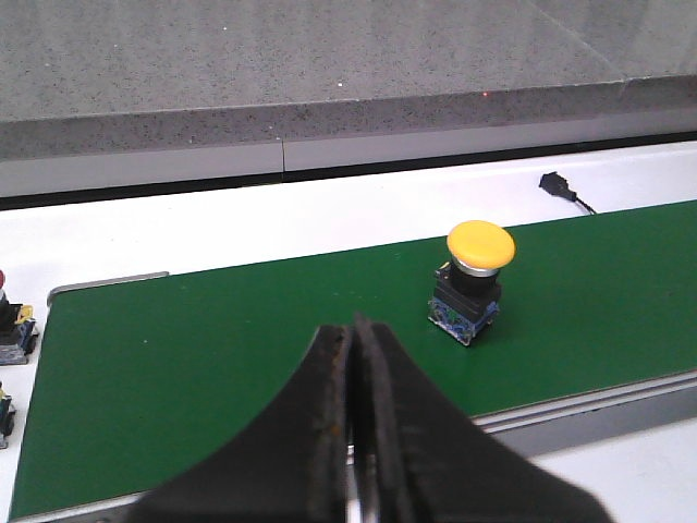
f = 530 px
I'd like to know the width of the yellow button near (480, 244). [m] Answer in JSON.
=> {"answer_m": 0.038}
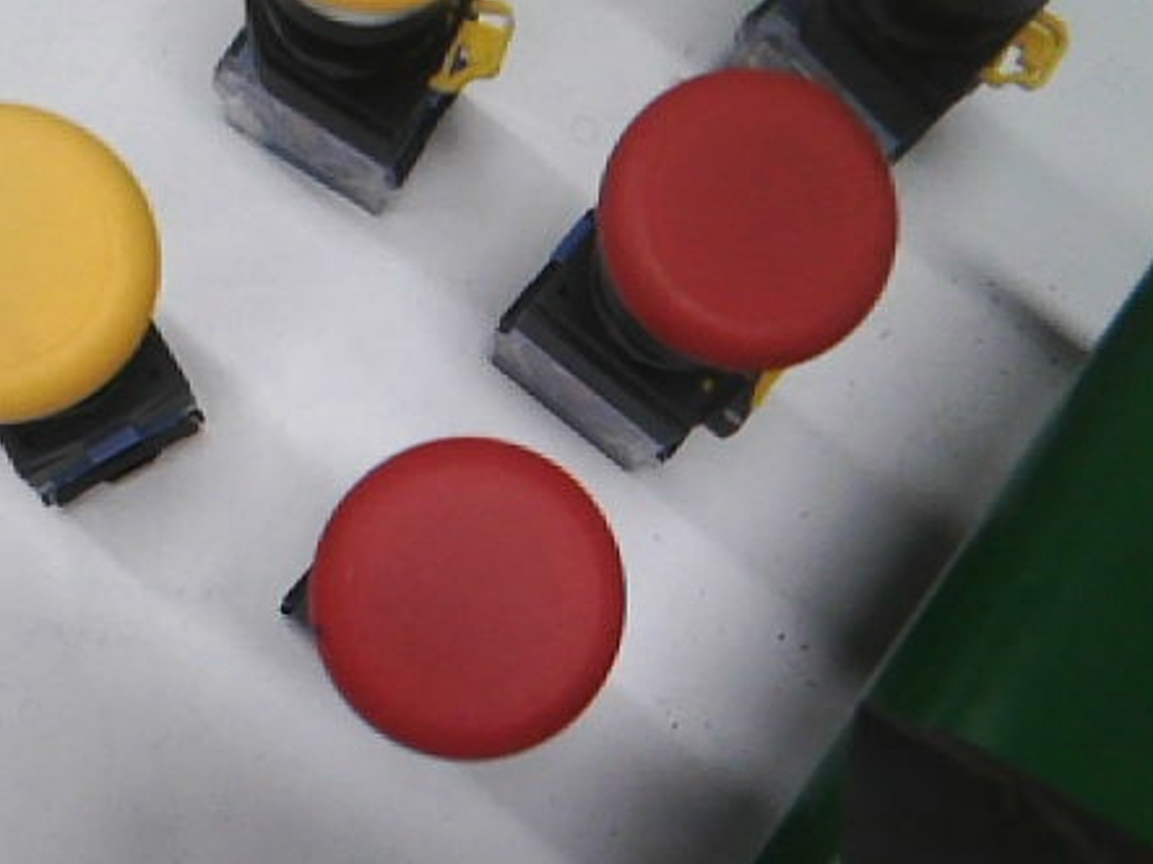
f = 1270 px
I'd like to know the width of the red button near (467, 584). [m] Answer in JSON.
=> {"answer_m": 0.037}
